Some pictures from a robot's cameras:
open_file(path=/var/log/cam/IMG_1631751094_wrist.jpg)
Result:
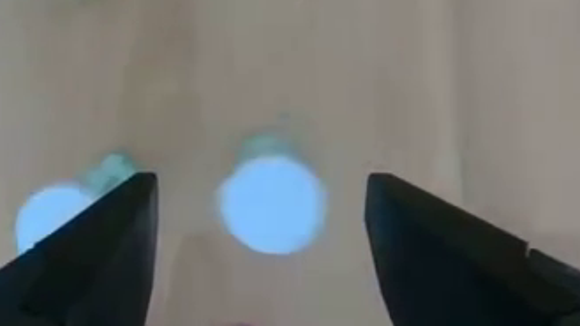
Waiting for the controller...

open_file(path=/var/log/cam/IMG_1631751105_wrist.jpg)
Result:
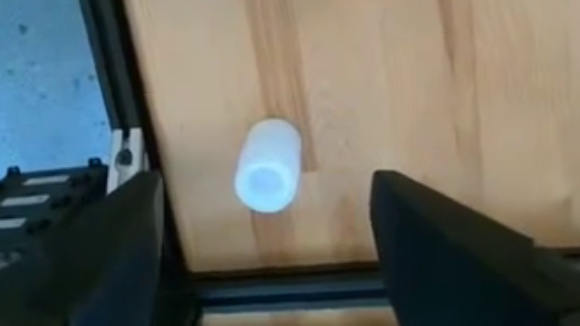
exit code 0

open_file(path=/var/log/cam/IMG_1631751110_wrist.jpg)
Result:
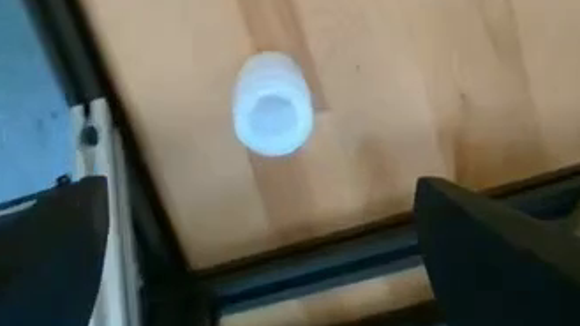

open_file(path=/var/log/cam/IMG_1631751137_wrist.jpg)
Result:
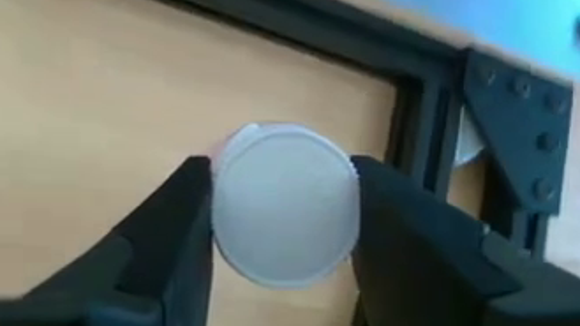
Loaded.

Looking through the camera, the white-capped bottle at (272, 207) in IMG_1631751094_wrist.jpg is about 14.8 centimeters away.
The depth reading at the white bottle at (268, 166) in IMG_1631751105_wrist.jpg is 29.2 centimeters.
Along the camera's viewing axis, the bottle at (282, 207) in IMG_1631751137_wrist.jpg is 9.2 centimeters out.
